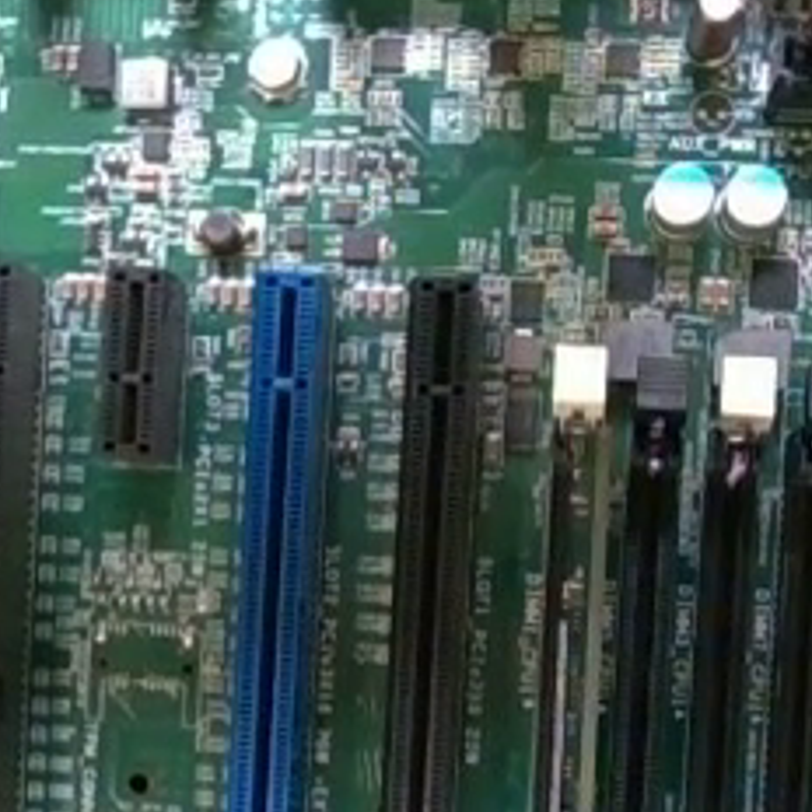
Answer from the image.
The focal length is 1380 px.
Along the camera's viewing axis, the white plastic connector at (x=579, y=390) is seventeen centimetres out.
